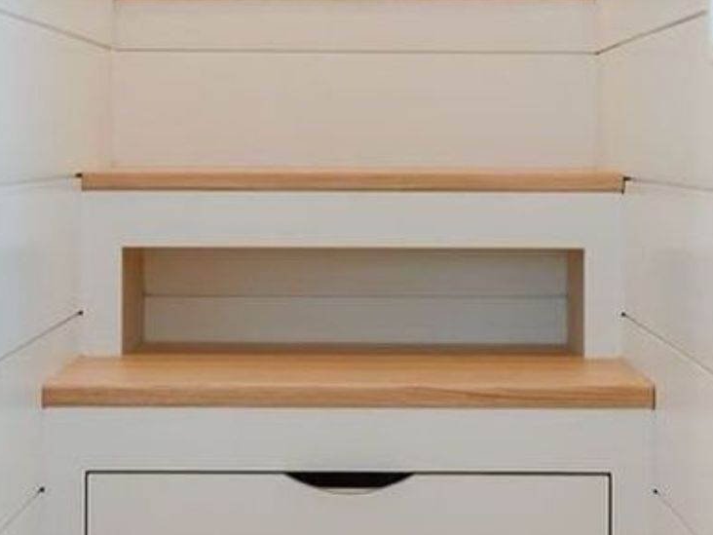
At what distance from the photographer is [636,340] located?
2.85 m

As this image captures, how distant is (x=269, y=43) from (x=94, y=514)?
0.91 meters

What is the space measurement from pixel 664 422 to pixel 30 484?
2.40 ft

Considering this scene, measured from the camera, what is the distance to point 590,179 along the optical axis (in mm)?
2957

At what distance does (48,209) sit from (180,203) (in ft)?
1.07

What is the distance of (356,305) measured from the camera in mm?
3461

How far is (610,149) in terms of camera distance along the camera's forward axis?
10.2ft

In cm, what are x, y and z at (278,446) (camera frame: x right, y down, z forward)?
(-9, 21, 265)

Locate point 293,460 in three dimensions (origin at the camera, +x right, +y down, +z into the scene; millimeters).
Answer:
(-75, 229, 2654)

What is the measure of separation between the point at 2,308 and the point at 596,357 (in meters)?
0.91

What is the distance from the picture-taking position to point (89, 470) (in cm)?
266

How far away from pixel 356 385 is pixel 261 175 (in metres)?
0.44

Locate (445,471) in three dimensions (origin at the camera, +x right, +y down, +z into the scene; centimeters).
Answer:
(11, 24, 267)

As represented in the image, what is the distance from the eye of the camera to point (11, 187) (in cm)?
245

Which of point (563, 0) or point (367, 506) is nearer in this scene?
point (367, 506)

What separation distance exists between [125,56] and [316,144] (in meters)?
0.31

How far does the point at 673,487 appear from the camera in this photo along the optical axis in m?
2.48

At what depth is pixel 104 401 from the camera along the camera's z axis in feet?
8.67

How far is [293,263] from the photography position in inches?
136

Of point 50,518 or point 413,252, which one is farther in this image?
point 413,252

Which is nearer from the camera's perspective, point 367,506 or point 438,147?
point 367,506
